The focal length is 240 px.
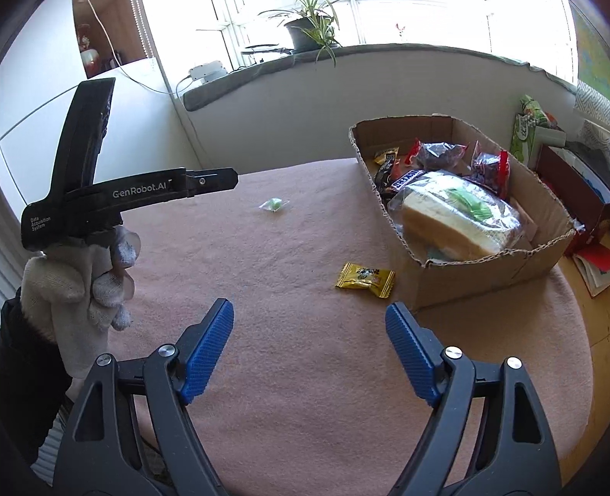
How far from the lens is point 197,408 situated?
0.14 meters

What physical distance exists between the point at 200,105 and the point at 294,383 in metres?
0.84

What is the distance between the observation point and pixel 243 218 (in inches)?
12.03

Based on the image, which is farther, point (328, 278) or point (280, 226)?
point (280, 226)

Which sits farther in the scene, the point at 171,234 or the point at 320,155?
the point at 320,155

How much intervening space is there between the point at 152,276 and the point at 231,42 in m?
1.44

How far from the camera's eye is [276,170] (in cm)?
38.2

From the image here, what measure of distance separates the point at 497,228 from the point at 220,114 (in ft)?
2.67

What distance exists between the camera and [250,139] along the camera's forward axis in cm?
73.2

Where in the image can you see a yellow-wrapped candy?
(365, 279)

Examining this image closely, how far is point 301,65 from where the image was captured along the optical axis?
0.53m

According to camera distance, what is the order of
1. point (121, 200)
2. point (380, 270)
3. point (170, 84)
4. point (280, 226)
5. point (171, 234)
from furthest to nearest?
point (170, 84)
point (171, 234)
point (280, 226)
point (380, 270)
point (121, 200)

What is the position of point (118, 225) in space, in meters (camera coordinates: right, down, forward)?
(-0.141, -0.016, 0.139)

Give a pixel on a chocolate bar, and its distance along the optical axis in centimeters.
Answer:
[405,178], 23.9 centimeters

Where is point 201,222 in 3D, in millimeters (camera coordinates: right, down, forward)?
(-154, -38, 327)

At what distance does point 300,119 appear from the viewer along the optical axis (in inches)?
25.95

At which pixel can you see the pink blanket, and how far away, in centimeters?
[298,382], 14.8 centimeters

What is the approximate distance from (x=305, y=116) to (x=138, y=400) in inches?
29.89

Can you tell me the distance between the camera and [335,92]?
1.912 ft

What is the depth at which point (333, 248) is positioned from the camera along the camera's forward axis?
23.1 cm

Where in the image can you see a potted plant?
(309,25)
